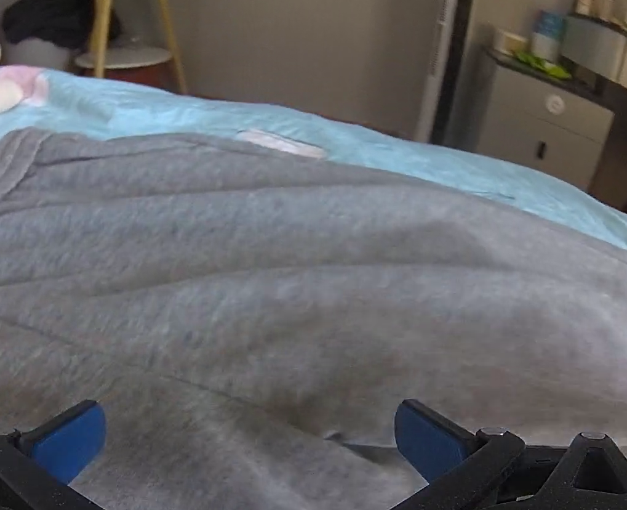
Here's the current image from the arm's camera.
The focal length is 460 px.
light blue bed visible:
yep
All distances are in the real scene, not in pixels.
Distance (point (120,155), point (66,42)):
1.678 m
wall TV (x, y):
not found
